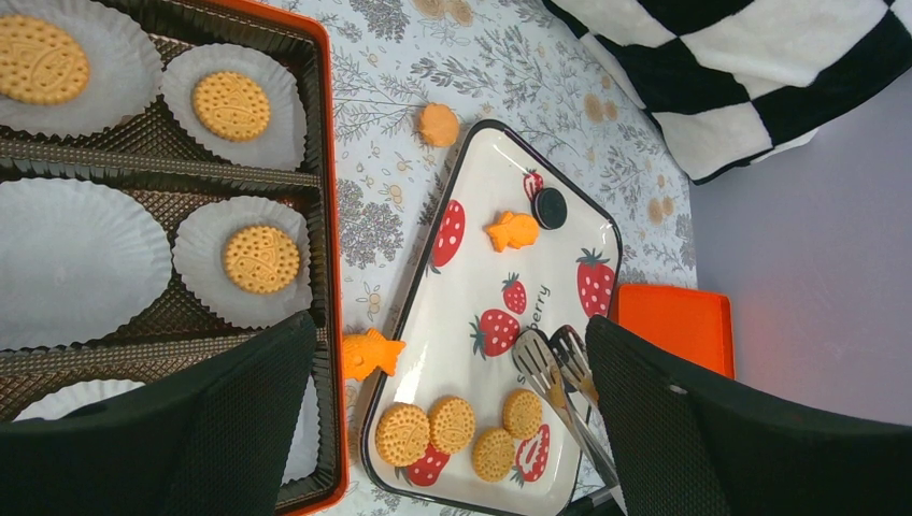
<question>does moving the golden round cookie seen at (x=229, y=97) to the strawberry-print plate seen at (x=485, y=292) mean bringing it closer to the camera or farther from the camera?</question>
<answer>farther</answer>
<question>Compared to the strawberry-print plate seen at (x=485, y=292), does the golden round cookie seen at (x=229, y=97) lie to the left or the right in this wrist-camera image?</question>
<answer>left</answer>
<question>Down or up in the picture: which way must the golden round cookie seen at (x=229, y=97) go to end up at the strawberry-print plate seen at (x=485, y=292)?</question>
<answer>down</answer>
